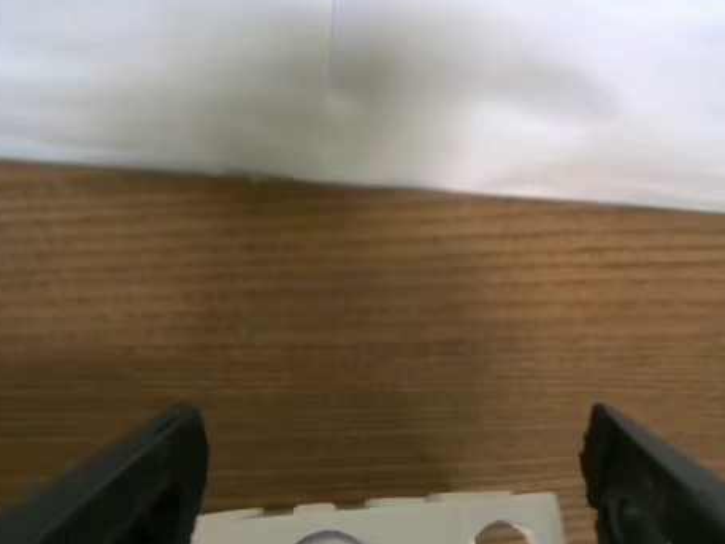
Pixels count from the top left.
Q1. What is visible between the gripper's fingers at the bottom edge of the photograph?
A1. A pale, notched object with a rounded opening

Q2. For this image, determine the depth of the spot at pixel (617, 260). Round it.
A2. Around 25 cm.

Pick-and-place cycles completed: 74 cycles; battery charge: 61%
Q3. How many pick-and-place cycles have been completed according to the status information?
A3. A total of 74 cycles have been completed.

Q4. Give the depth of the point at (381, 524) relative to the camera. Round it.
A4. Around 11 cm.

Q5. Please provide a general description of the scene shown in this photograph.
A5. The photograph shows a brown surface with a horizontal wood grain, with a smooth white material extending across the top of the view. Two dark gripper fingers enter from the lower corners. Between them, at the bottom edge, is part of a pale object with a notched upper edge and a rounded opening.

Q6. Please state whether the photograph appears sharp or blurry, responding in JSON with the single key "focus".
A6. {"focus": "blurry"}

